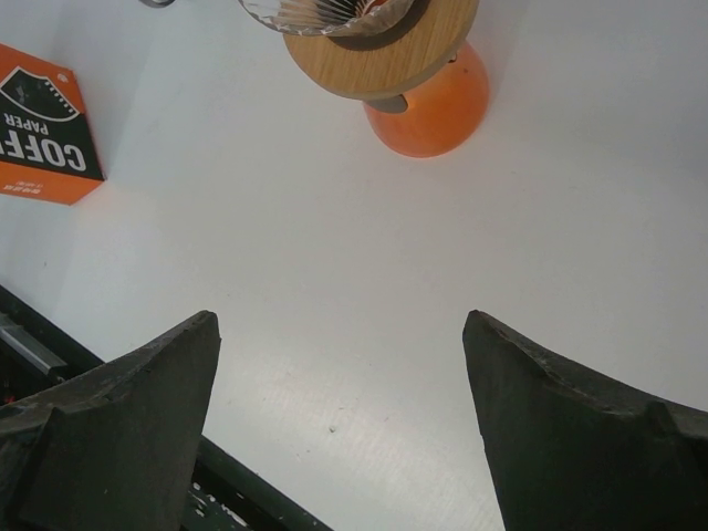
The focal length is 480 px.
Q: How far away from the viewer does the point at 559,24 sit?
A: Approx. 0.329 meters
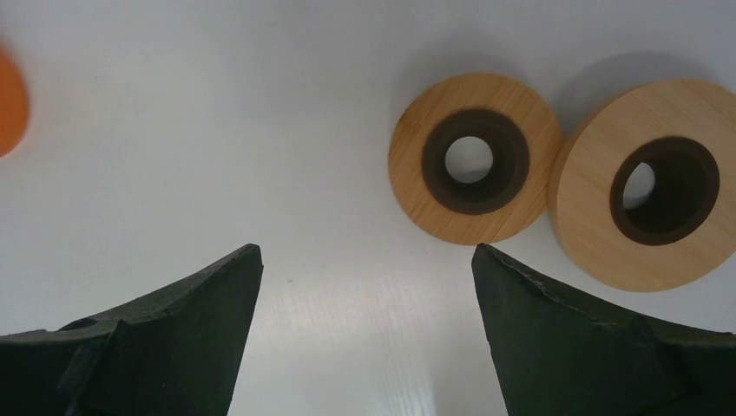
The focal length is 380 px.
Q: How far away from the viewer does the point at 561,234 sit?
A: Approx. 0.209 meters
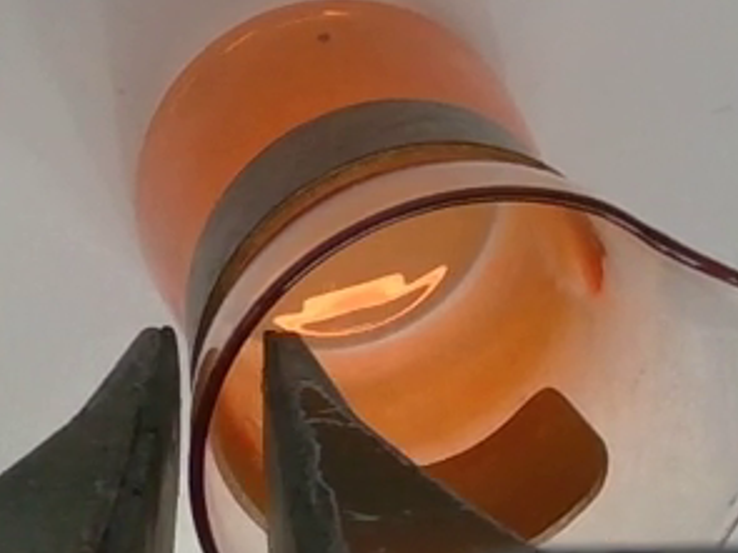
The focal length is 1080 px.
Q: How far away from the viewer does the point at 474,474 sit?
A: Approx. 0.179 meters
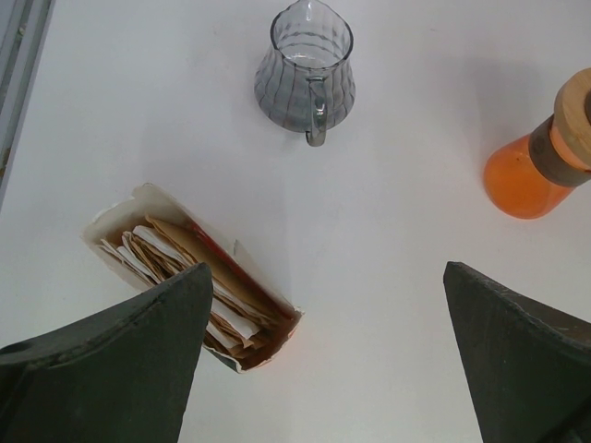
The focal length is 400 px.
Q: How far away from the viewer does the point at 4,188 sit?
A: Approx. 0.406 meters
